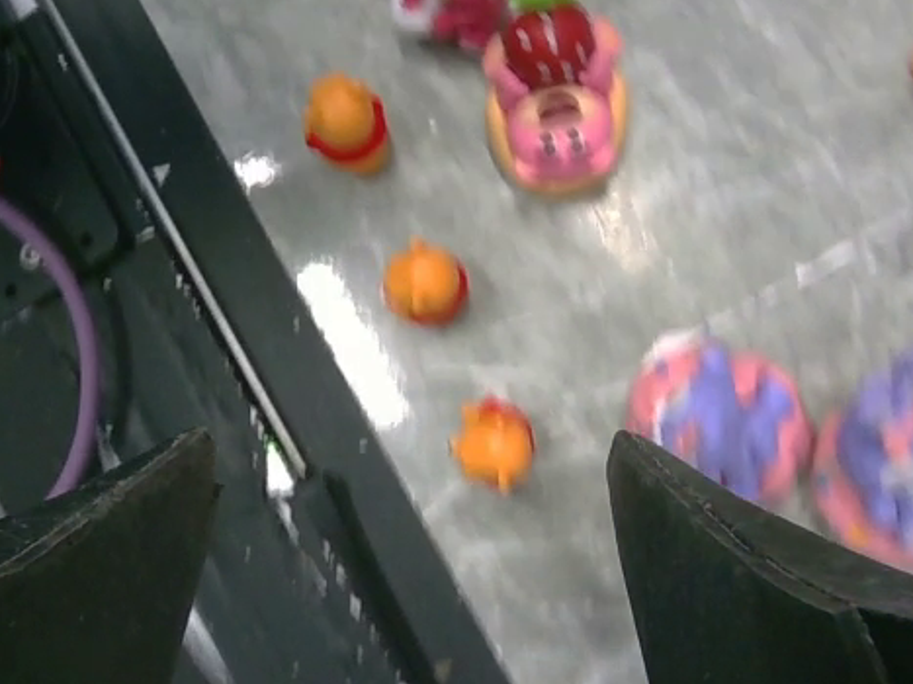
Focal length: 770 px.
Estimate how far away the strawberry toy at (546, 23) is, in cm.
25.1
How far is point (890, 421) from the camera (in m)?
0.224
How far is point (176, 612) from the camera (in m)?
0.126
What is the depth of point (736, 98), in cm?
28.9
